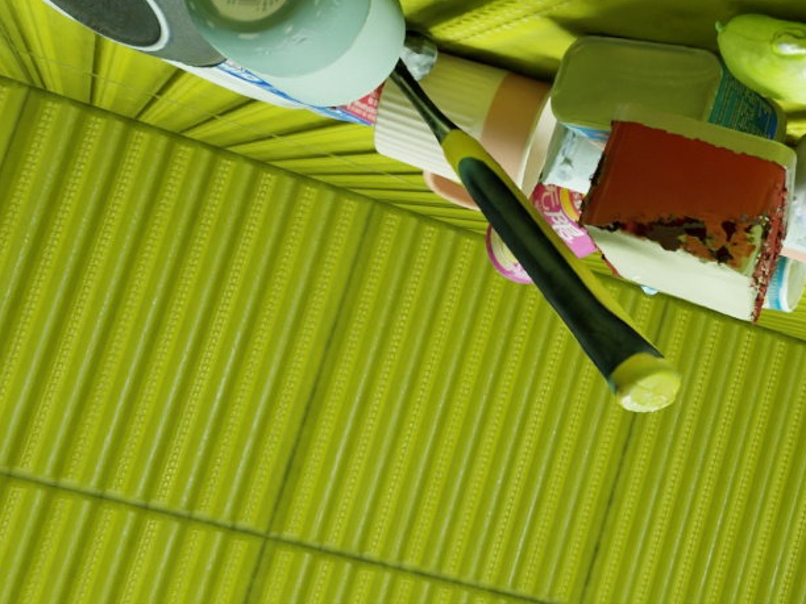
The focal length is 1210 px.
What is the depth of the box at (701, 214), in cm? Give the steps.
Endpoints: (591, 179), (784, 240)
Physical size ≈ 10.0 cm
Apparent size = √((784 - 591)² + (240 - 179)²) = 202 px
Distance from the camera = focal length × physical size / apparent size = 1210 × 10.0 / 202 = 59.9 cm
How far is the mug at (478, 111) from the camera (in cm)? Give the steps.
Endpoints: (378, 106), (547, 158)
Physical size ≈ 12.1 cm
Apparent size = √((547 - 378)² + (158 - 106)²) = 177 px
Distance from the camera = focal length × physical size / apparent size = 1210 × 12.1 / 177 = 82.7 cm
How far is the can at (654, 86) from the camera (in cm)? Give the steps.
Endpoints: (550, 107), (778, 107)
Physical size ≈ 12.2 cm
Apparent size = 778 - 550 = 228 px
Distance from the camera = focal length × physical size / apparent size = 1210 × 12.2 / 228 = 64.7 cm
